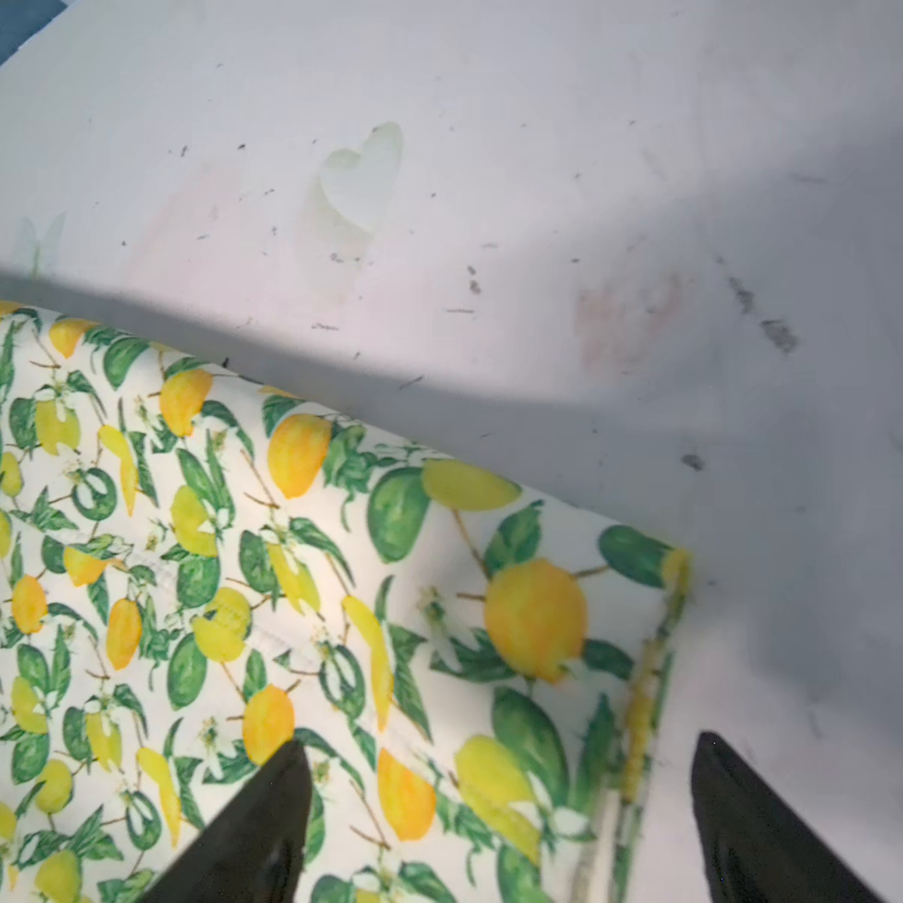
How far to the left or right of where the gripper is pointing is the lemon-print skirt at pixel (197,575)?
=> 9.9 cm left
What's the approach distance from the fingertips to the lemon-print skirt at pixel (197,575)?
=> 7.9 cm
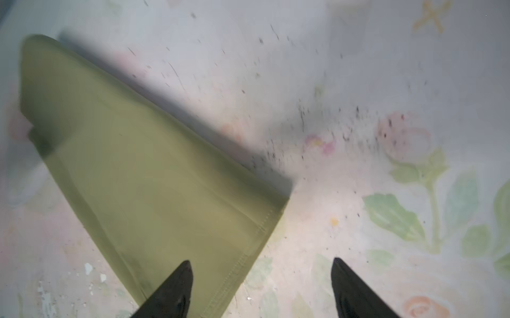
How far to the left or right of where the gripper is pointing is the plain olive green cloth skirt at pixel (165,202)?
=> 11.4 cm left
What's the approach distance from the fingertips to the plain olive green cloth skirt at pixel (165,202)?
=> 11.9 cm
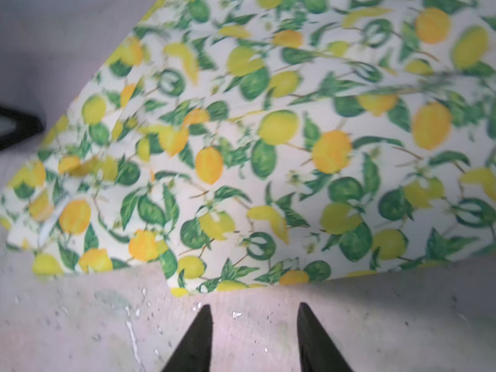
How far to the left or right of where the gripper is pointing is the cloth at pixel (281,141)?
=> 2.0 cm right
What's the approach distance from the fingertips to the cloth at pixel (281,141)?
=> 7.1 cm
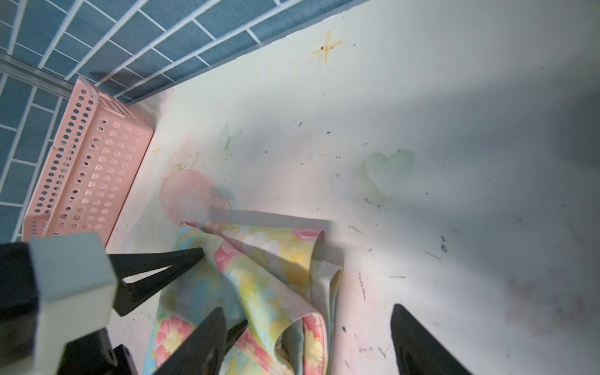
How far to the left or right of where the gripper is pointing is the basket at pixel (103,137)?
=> 31.8 cm left
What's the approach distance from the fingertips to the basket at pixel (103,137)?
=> 28.3 cm
